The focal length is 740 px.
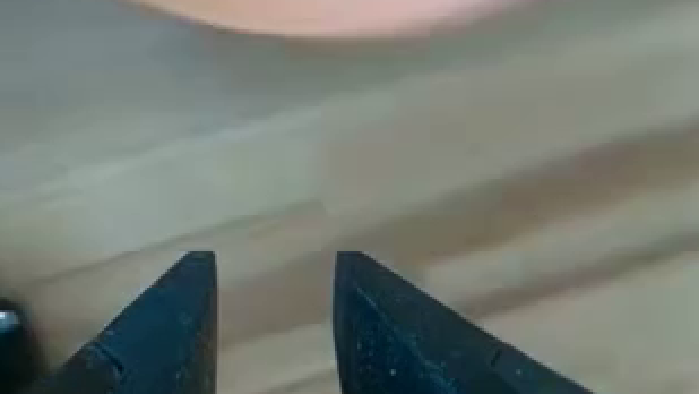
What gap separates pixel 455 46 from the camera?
35.5cm

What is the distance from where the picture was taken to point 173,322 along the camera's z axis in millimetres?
78

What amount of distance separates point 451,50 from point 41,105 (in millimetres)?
190

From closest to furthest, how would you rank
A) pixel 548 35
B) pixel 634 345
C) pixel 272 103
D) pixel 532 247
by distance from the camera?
pixel 272 103 < pixel 548 35 < pixel 532 247 < pixel 634 345

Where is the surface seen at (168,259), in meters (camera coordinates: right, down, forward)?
(-0.086, 0.029, 0.339)

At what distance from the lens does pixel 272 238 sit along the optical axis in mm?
356

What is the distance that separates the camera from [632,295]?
0.460 metres

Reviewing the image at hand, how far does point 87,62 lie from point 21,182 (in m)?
0.060

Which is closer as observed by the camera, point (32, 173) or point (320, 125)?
point (32, 173)

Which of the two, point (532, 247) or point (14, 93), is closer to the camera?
point (14, 93)

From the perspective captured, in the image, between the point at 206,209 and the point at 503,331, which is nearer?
the point at 206,209

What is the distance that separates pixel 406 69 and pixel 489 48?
0.043 meters

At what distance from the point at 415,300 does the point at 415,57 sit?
26.8 centimetres

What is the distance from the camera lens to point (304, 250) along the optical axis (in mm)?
365

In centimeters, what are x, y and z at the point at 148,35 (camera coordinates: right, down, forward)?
(-8.5, -6.8, 29.7)

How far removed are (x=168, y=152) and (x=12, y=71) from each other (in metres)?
0.076

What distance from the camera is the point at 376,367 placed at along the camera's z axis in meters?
0.091

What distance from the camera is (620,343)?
471 millimetres

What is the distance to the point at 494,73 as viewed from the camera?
14.51 inches

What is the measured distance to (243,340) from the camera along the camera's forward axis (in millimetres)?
371

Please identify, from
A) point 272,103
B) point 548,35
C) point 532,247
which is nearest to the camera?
point 272,103

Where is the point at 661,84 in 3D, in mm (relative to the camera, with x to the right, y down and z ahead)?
(158, -59, 409)

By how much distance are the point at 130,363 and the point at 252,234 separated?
0.284 meters
